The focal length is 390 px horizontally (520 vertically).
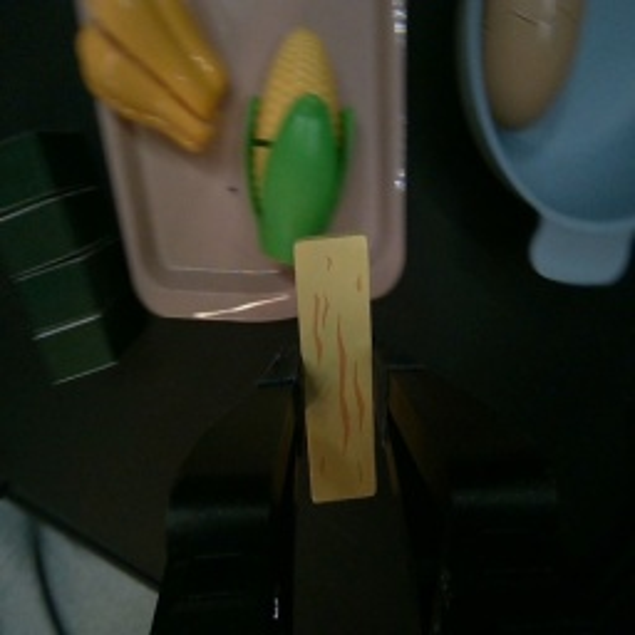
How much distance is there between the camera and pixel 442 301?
8.70 inches

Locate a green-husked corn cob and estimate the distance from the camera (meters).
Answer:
(303, 157), 0.169 meters

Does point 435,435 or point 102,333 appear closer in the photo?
point 435,435

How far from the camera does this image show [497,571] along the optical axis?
0.07 meters

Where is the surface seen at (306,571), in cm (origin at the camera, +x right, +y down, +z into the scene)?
(-1.0, 14.2, 28.6)

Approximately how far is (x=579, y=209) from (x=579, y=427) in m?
0.12

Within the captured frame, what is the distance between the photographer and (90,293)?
16.7cm

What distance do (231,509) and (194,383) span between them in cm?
18.2

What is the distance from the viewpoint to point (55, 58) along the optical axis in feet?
0.64

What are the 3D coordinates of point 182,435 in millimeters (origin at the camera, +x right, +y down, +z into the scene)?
(-89, 58, 251)

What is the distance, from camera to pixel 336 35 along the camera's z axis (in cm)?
18.8

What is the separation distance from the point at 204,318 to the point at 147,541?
0.13 metres

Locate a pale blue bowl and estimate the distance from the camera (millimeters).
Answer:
(576, 177), 184 millimeters

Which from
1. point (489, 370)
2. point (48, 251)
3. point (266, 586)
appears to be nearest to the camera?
point (266, 586)

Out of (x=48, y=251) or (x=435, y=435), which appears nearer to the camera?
(x=435, y=435)

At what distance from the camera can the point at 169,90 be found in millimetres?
172

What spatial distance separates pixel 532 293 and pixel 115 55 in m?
0.22

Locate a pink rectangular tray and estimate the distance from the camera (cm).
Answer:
(150, 286), 21.8 cm

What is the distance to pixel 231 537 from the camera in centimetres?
7.0

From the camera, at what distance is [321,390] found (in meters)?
0.13

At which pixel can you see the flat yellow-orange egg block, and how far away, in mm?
[331, 326], 123 mm
